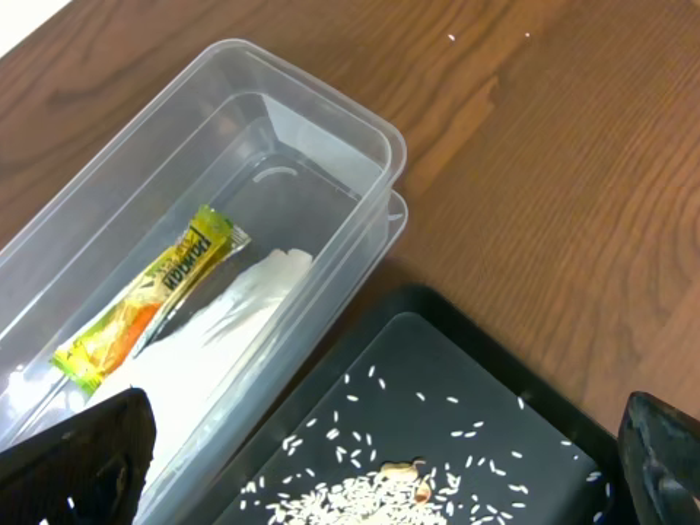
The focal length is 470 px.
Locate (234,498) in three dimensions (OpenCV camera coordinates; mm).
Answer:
(-68, 140, 286)

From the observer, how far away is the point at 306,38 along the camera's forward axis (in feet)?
1.281

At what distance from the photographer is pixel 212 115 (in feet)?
0.971

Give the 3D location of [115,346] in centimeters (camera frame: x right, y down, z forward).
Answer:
(-14.1, 5.1, 29.5)

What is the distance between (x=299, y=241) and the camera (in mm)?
332

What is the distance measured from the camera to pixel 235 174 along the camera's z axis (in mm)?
346

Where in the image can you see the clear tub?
(358,123)

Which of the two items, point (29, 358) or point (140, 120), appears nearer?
point (140, 120)

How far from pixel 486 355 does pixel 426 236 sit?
89mm

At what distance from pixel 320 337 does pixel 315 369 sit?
0.82 inches

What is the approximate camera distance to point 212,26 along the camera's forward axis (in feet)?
1.326

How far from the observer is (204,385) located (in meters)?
0.284

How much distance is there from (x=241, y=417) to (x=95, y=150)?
0.240m

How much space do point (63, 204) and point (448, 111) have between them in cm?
25.9

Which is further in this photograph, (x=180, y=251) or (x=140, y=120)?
(x=180, y=251)

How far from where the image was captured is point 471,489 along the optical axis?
10.70 inches

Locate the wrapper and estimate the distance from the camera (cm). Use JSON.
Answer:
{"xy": [153, 298], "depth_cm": 30.3}

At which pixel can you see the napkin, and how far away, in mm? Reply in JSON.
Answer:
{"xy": [226, 350], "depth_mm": 290}

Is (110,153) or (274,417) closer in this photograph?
(110,153)

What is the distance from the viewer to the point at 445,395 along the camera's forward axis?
0.289m
